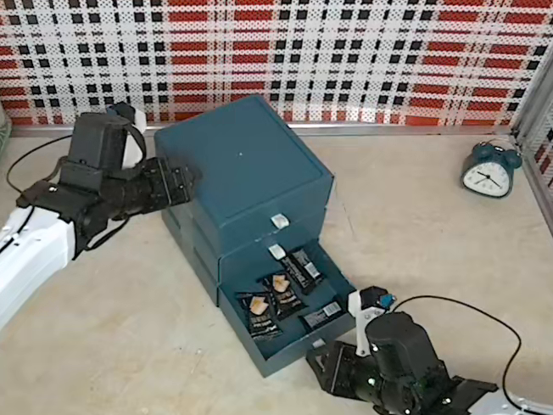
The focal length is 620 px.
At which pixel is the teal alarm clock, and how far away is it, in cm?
(490, 168), 109.3 cm
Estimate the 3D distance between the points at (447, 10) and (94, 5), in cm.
61.7
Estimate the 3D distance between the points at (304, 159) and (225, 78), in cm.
38.5
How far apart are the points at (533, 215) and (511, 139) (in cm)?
20.3
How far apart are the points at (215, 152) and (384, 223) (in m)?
0.373
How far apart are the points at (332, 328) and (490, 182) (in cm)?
44.1
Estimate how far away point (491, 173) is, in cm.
109.8
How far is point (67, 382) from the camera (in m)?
0.914
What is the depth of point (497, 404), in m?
0.616
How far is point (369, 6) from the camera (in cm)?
109.0
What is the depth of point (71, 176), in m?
0.688
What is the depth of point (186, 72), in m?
1.213
